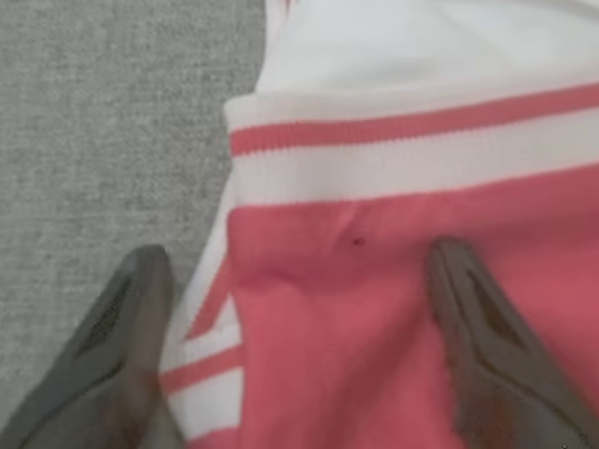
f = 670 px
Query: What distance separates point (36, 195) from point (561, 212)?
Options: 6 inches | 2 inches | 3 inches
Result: 3 inches
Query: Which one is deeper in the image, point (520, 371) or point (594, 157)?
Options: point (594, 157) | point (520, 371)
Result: point (594, 157)
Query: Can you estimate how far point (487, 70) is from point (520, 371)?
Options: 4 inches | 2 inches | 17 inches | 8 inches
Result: 2 inches
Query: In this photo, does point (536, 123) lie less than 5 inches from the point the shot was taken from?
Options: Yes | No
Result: Yes
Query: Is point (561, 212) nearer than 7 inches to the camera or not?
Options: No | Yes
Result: Yes
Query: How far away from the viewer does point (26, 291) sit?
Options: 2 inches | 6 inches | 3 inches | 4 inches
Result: 4 inches
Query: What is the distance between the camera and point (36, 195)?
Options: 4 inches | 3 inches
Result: 4 inches
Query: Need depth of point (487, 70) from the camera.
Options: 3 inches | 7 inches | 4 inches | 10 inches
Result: 4 inches
